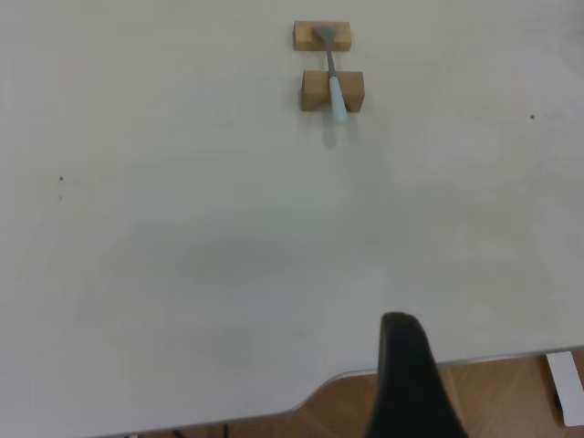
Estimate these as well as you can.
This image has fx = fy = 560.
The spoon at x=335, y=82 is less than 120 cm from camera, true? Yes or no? yes
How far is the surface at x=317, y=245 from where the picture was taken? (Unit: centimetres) about 50.6 cm
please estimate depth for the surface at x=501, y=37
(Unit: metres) about 0.637 m
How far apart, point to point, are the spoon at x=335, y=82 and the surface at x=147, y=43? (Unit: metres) about 0.208 m
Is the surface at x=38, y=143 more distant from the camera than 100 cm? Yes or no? no
